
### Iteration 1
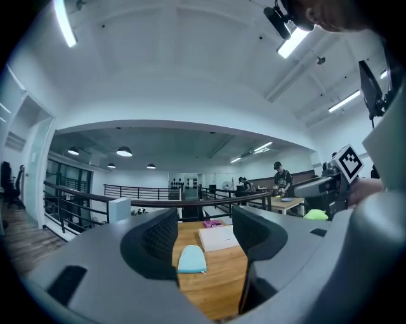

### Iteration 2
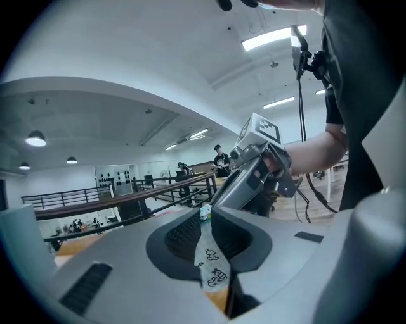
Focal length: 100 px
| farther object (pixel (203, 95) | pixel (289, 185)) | Pixel (203, 95). |
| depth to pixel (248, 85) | 2.45 m. |
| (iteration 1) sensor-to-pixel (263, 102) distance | 2.08 m. |
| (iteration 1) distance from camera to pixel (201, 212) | 1.17 m. |
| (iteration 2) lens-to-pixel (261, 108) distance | 3.63 m. |
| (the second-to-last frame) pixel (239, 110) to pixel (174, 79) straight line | 1.46 m. |
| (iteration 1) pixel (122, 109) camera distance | 1.17 m. |
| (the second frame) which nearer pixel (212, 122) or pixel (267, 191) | Pixel (267, 191). |
